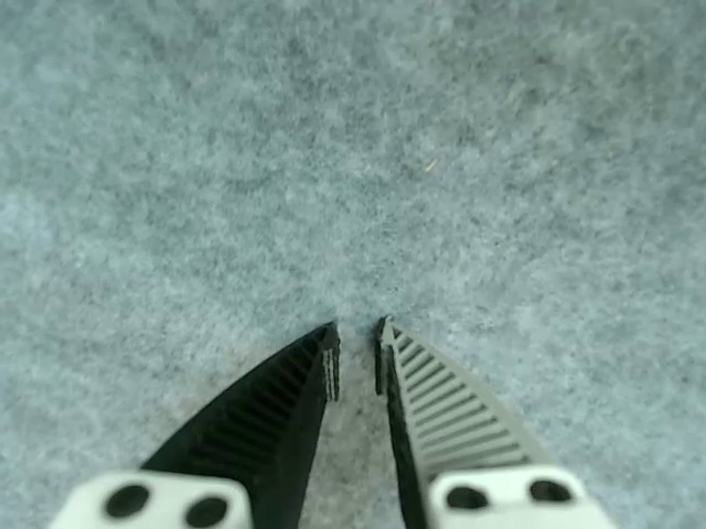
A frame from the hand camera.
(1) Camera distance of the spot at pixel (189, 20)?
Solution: It's roughly 0.119 metres from the lens.
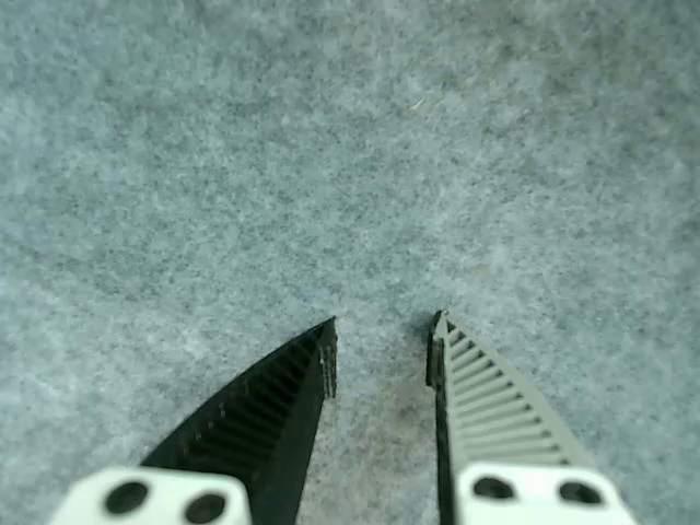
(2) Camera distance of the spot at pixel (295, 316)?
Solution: It's roughly 0.124 metres from the lens.
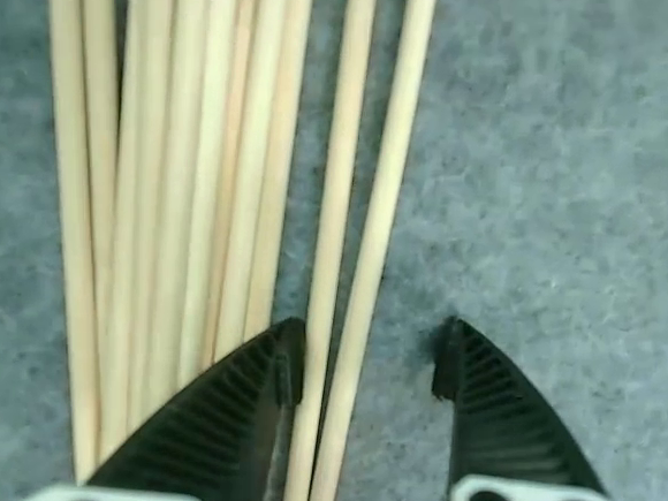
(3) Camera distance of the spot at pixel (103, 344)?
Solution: It's roughly 0.113 metres from the lens.
